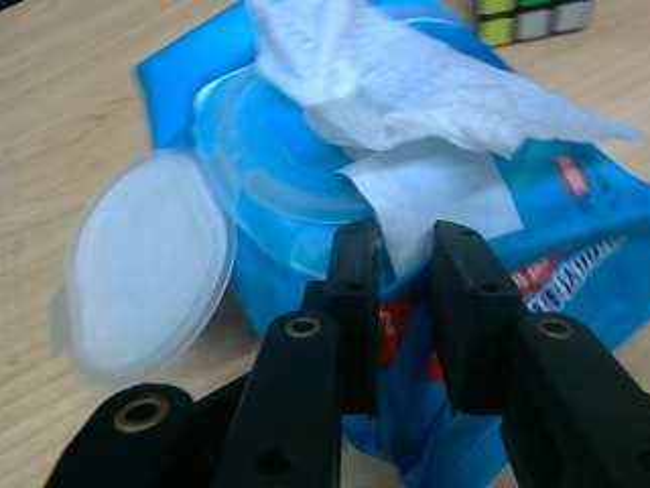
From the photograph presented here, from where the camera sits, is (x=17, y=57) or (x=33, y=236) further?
(x=17, y=57)

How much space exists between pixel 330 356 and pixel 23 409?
0.191 m

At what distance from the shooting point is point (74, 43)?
342 mm

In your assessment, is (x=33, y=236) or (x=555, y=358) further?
(x=33, y=236)

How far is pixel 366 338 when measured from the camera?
77 mm

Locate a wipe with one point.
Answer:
(421,92)

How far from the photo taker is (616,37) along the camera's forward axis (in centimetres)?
21.0

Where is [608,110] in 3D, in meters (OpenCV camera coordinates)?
(0.130, -0.061, 0.190)

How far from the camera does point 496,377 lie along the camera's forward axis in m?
0.075

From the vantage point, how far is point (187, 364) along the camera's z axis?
0.186 meters

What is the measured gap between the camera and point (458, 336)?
7.9 centimetres

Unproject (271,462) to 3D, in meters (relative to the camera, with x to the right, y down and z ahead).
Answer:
(-0.006, 0.025, 0.050)

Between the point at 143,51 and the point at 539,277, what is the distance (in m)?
0.305

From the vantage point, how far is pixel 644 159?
0.569ft

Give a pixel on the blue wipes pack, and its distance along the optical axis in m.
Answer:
[583, 234], 0.106 m

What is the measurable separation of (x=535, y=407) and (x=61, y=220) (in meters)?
0.256

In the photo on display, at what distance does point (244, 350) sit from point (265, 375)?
0.125 meters

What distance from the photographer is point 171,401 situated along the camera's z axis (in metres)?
0.061

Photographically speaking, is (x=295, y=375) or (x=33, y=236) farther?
(x=33, y=236)
